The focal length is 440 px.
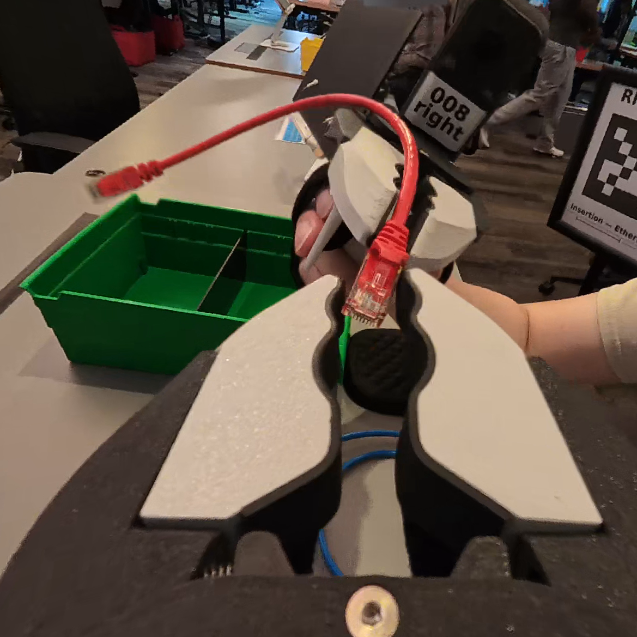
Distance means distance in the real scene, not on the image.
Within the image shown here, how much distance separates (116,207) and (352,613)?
0.58 meters

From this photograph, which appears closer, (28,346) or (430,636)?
(430,636)

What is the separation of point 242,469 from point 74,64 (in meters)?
1.64

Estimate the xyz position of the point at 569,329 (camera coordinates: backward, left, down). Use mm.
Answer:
(-420, -261, 11)

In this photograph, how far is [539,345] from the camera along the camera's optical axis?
44.0 cm

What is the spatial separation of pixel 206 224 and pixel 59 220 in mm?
269

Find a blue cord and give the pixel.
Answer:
(370, 436)

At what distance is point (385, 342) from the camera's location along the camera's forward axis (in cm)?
52.9

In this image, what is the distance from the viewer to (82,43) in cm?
138.1

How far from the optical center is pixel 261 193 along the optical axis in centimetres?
92.7

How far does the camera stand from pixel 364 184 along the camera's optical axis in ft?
0.50

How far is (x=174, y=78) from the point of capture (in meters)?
4.13

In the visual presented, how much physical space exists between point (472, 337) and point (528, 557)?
4.8 centimetres

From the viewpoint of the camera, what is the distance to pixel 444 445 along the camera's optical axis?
0.238 ft

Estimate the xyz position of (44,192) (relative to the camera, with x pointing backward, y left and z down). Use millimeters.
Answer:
(-779, 435, -208)

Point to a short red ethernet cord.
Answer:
[406, 169]

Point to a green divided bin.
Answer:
(138, 293)

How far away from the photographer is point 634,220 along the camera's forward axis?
2.325 ft

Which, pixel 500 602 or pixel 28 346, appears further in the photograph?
pixel 28 346

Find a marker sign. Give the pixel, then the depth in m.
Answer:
(636, 175), 0.686 m
